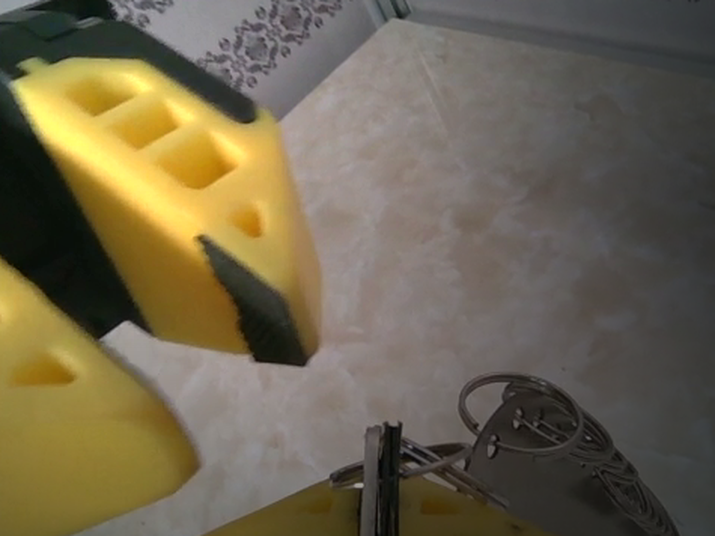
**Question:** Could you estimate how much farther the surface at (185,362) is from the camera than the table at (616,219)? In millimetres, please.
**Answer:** 130 mm

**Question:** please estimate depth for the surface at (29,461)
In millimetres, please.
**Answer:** 63 mm

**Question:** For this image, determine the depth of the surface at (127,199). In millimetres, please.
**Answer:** 91 mm

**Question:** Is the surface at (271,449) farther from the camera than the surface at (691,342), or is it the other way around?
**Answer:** The surface at (271,449)

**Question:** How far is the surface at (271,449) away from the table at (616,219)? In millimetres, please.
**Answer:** 307 mm

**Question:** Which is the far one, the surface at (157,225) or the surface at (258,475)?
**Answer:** The surface at (258,475)

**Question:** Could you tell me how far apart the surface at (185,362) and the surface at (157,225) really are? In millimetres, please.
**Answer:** 492 mm

